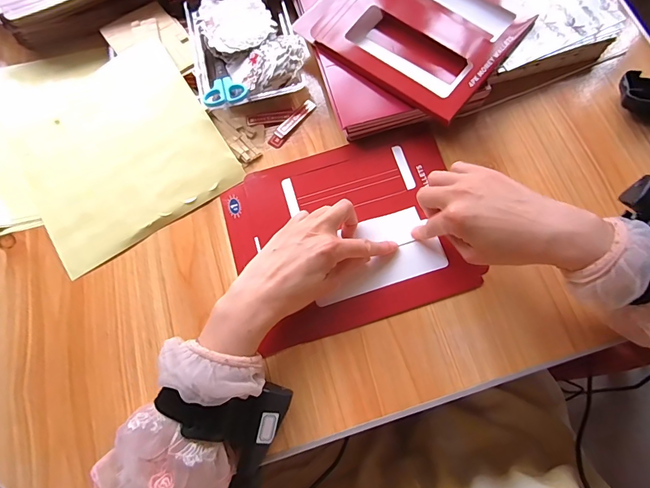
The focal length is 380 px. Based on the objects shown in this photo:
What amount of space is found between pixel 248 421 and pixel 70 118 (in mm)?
413

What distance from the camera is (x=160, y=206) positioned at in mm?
435

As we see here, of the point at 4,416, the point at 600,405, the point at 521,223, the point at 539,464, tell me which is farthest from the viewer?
the point at 600,405

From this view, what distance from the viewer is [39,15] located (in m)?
0.487

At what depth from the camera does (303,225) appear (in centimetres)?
37.3

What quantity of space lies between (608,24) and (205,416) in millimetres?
614

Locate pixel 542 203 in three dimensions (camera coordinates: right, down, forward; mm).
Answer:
(184, -34, 304)

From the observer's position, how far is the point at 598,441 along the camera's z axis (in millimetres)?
989

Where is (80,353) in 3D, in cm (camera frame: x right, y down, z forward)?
(-24.3, 11.0, 40.1)

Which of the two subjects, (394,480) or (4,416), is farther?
(394,480)

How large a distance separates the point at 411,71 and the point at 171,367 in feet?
1.301

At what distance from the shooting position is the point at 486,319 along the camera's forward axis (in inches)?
14.65

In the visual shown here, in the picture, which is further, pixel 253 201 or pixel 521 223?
pixel 253 201

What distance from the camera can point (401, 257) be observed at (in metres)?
0.402

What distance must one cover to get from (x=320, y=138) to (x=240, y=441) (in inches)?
12.89

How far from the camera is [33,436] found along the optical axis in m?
0.378

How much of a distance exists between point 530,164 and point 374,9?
0.862ft

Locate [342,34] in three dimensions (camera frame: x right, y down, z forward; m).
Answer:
(0.021, -0.249, 0.443)

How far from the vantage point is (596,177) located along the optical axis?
1.341ft

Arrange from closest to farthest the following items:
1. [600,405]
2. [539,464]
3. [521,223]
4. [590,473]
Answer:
1. [521,223]
2. [539,464]
3. [590,473]
4. [600,405]

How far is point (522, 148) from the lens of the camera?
430 millimetres

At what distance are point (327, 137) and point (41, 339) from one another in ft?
1.218

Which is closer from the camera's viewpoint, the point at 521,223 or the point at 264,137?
the point at 521,223
